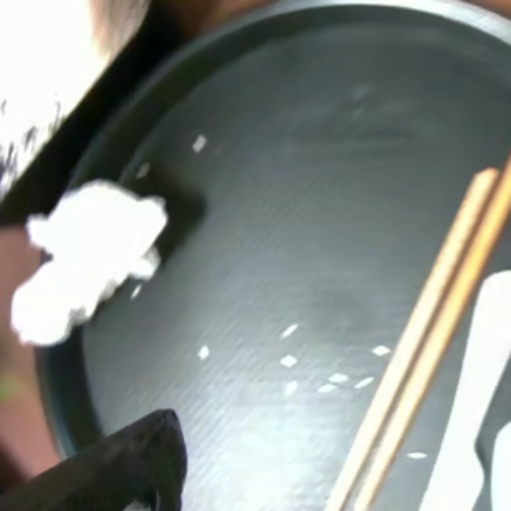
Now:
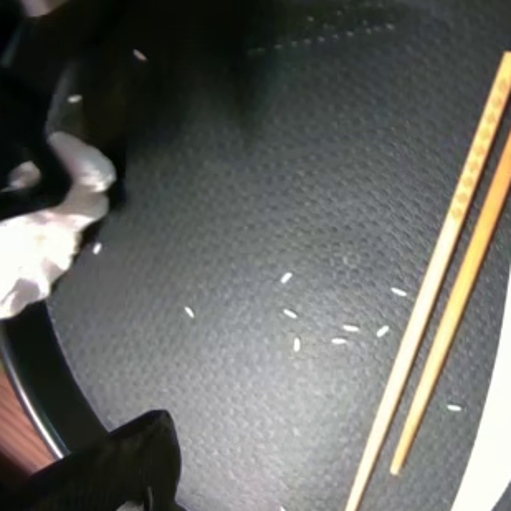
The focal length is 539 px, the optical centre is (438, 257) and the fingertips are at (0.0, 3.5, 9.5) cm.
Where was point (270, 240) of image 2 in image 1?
[281, 298]
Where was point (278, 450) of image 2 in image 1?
[260, 484]
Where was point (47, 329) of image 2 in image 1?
[79, 358]
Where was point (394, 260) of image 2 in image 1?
[381, 323]
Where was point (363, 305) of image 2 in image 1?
[351, 360]
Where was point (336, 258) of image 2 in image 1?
[334, 318]
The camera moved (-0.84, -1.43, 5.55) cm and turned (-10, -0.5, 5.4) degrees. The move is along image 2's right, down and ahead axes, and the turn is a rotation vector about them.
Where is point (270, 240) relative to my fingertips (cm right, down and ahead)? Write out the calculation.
Same point in image 1: (281, 298)
Lens distortion: small
Corrected for the turn = (281, 298) rotated by (10, 0.5, -5.4) degrees = (286, 218)
Shift in y = 218 − 240 = -22 px
Pixels from centre = 218 − 257 = -39 px
Depth = (focal length × move down − pixels from centre × move ahead) ÷ shift = (539 × (-1.43) − (-39) × 5.55) ÷ (-22) = (-770.77 − (-216.45)) ÷ (-22) = -554.32 ÷ (-22) = 25.2 cm
Right of the camera = (x − centre x) × depth ÷ focal length = (270 − 438) × 25.2 ÷ 539 = -7.9 cm
Down from the camera = (y − centre y) × depth ÷ focal length = (240 − 257) × 25.2 ÷ 539 = -0.8 cm
Offset = (right, down, depth) − fingertips = (-7.9, -0.8, 25.2) − (0.0, 3.5, 9.5) = (-7.9, -4.3, 15.7) cm
Between the fingers? no
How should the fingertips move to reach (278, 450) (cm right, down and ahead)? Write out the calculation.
Same point in image 1: (260, 484)
Lens distortion: small
Corrected for the turn = (260, 484) rotated by (10, 0.5, -5.4) degrees = (292, 394)
Shift in y = 394 − 450 = -56 px
Pixels from centre = 394 − 257 = 137 px
Depth = (focal length × move down − pixels from centre × move ahead) ÷ shift = (539 × (-1.43) − 137 × 5.55) ÷ (-56) = (-770.77 − 760.35) ÷ (-56) = -1531.12 ÷ (-56) = 27.3 cm
Right of the camera = (x − centre x) × depth ÷ focal length = (278 − 438) × 27.3 ÷ 539 = -8.1 cm
Down from the camera = (y − centre y) × depth ÷ focal length = (450 − 257) × 27.3 ÷ 539 = 9.8 cm
Offset = (right, down, depth) − fingertips = (-8.1, 9.8, 27.3) − (0.0, 3.5, 9.5) = (-8.1, 6.3, 17.8) cm
Between the fingers? no
